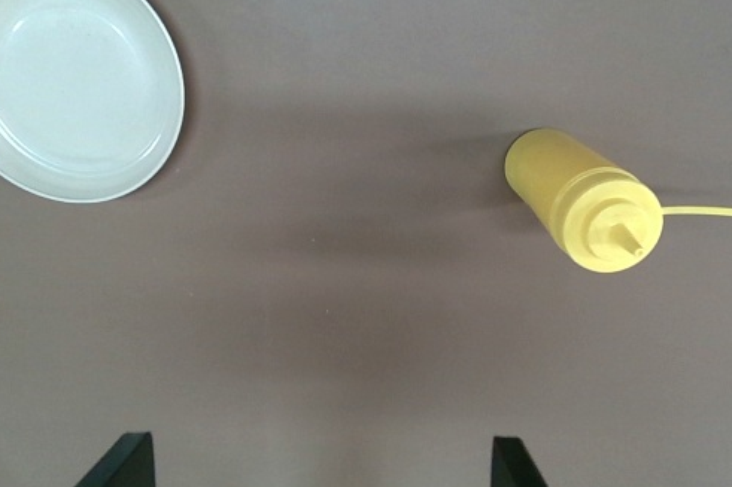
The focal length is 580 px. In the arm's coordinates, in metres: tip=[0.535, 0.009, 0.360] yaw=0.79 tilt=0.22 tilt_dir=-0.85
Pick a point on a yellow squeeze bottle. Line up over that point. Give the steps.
Yellow squeeze bottle: at (595, 209)
Going straight down, the gripper lands at: (355, 171)
Error right in the image ≈ 0.148 m
Error up in the image ≈ 0.013 m (measured in the arm's xy plane; from this camera angle, the point appears below the landing spot)
Image right, in the arm's axes = (cos(yaw), sin(yaw)) = (cos(0.79), sin(0.79)) = (0.704, 0.710)
Image up, in the arm's axes = (-sin(yaw), cos(yaw)) = (-0.710, 0.704)
Move = error right · image right + error up · image up = 0.148 · (0.704, 0.710) + 0.013 · (-0.710, 0.704) = (0.095, 0.114) m
Goal = tip + move = (0.535, 0.009) + (0.095, 0.114) = (0.630, 0.123) m
Length of the move = √(0.095² + 0.114²) = 0.148 m
Lined up before moving (within 0.02 m)? 0.148 ≥ 0.02, so no
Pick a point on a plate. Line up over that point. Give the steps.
Plate: at (58, 73)
Going straight down, the gripper lands at: (355, 171)
Error right in the image ≈ -0.244 m
Error up in the image ≈ 0.085 m
Image right, in the arm's axes = (cos(yaw), sin(yaw)) = (cos(0.79), sin(0.79)) = (0.704, 0.710)
Image up, in the arm's axes = (-sin(yaw), cos(yaw)) = (-0.710, 0.704)
Move = error right · image right + error up · image up = -0.244 · (0.704, 0.710) + 0.085 · (-0.710, 0.704) = (-0.232, -0.113) m
Goal = tip + move = (0.535, 0.009) + (-0.232, -0.113) = (0.303, -0.104) m
Length of the move = √((-0.232)² + (-0.113)²) = 0.258 m
Lined up before moving (within 0.02 m)? 0.258 ≥ 0.02, so no
